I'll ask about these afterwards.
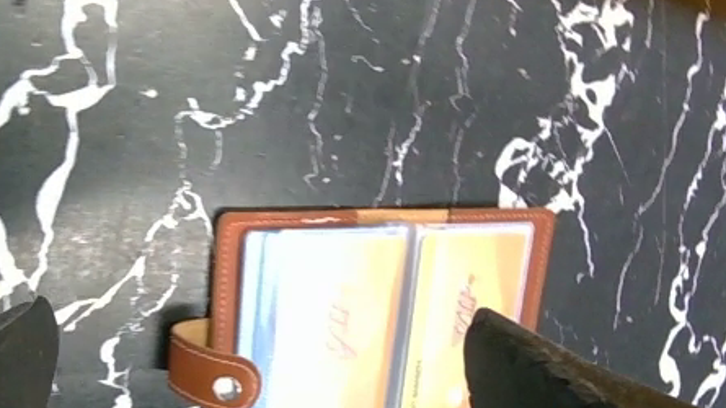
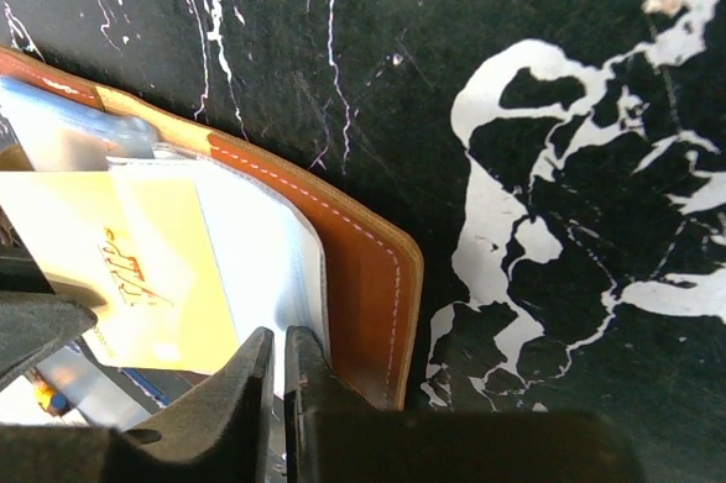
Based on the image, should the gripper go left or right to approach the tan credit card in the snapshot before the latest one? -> Right.
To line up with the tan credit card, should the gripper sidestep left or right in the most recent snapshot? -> Left.
